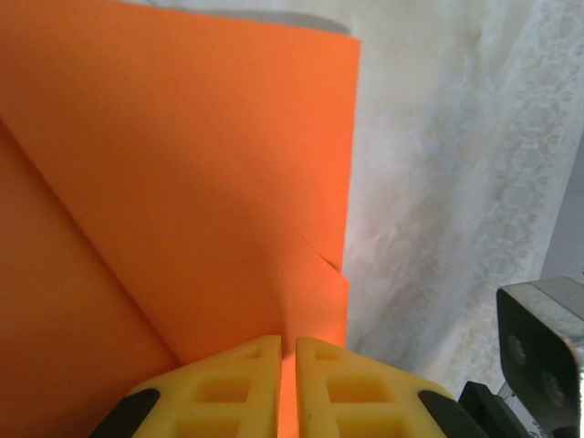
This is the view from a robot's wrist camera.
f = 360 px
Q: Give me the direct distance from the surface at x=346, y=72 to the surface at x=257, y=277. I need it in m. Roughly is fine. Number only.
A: 0.05
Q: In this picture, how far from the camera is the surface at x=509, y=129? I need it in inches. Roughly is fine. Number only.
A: 8
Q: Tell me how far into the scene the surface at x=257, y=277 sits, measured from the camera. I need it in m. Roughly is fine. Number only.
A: 0.09
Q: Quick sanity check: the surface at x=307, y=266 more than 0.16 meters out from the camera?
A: No
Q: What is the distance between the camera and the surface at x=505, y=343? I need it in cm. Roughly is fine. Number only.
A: 13
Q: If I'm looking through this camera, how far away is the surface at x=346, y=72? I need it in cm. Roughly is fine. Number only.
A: 9
